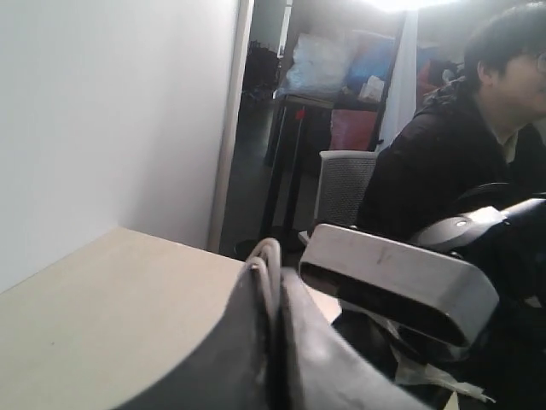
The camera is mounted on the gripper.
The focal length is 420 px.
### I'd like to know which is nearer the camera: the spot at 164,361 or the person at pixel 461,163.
the spot at 164,361

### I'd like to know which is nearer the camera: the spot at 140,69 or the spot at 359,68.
the spot at 140,69

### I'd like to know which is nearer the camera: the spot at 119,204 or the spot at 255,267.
the spot at 255,267

